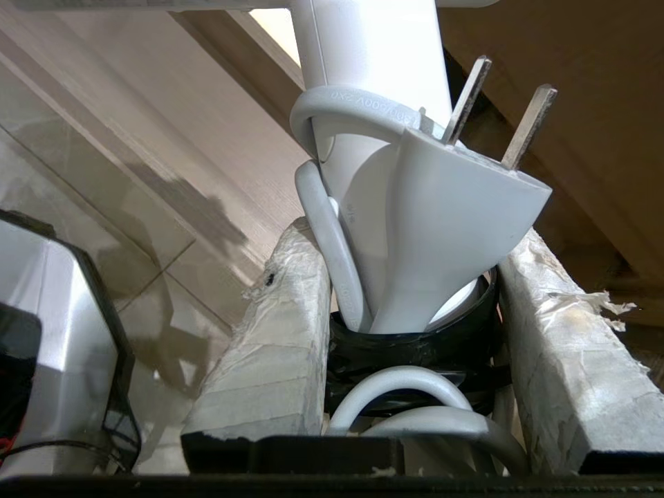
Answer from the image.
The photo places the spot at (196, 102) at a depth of 23.7 inches.
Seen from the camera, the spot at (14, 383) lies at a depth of 22.4 inches.
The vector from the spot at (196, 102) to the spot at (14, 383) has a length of 16.0 inches.
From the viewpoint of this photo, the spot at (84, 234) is 31.4 inches away.
